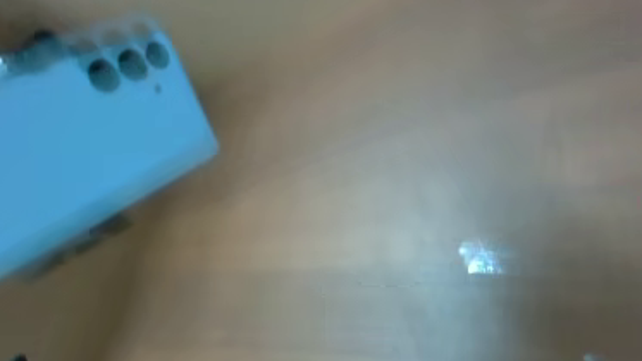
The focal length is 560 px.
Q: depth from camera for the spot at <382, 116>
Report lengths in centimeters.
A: 60.9 cm.
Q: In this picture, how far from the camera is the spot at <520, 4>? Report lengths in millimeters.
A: 518 mm.
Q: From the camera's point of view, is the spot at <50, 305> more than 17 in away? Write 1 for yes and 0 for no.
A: 1
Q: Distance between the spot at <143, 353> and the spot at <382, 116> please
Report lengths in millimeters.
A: 522 mm.
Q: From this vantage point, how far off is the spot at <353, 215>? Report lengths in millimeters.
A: 582 mm.
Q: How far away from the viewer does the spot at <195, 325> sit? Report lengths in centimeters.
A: 74.5 cm.
